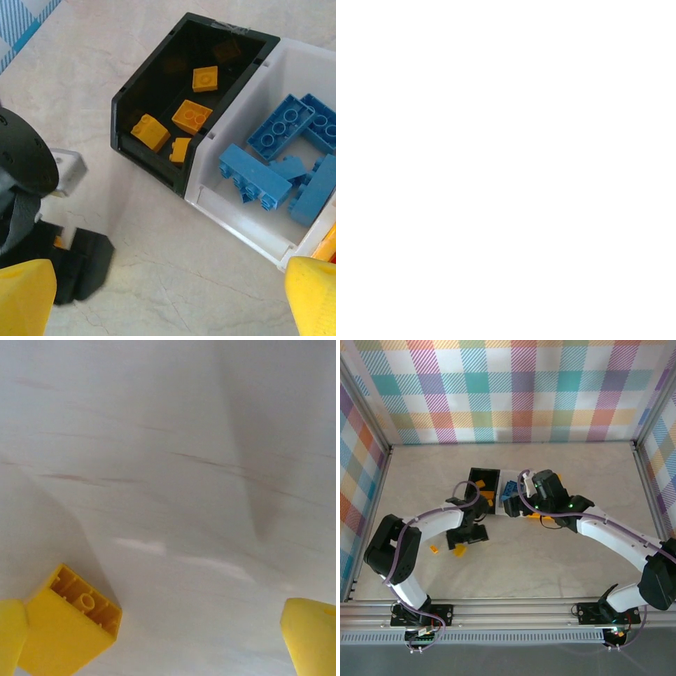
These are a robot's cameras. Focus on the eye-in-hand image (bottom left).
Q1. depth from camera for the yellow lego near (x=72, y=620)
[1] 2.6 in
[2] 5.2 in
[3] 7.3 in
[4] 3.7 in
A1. [4] 3.7 in

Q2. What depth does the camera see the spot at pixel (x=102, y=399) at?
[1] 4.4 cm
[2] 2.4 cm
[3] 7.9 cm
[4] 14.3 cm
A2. [3] 7.9 cm

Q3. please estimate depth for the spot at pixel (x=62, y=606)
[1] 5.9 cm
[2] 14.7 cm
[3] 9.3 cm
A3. [3] 9.3 cm

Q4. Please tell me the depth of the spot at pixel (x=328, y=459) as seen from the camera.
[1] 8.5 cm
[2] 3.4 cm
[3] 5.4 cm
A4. [1] 8.5 cm

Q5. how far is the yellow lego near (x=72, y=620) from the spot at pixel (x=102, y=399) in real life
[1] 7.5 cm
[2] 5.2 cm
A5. [1] 7.5 cm

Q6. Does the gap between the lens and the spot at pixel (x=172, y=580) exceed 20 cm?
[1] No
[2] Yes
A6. [1] No

